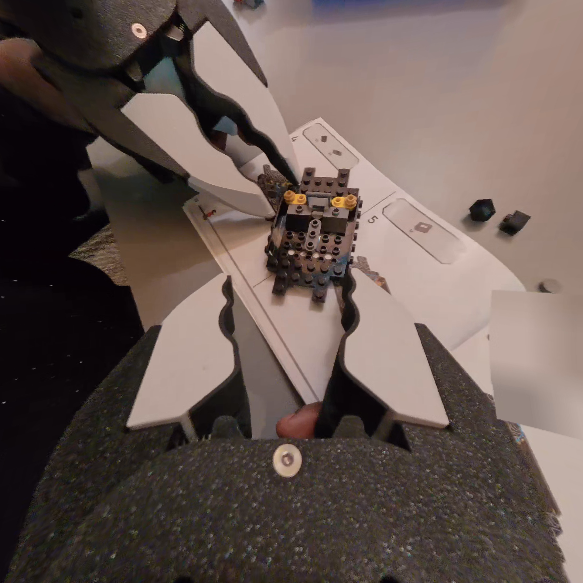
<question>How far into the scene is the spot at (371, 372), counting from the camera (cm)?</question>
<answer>About 7.2 centimeters from the camera.</answer>
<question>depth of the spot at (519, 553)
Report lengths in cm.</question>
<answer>About 4.1 centimeters.</answer>
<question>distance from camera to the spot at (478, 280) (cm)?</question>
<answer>Around 13.7 centimeters.</answer>
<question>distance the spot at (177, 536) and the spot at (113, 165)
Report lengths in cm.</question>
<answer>Close to 27.3 centimeters.</answer>
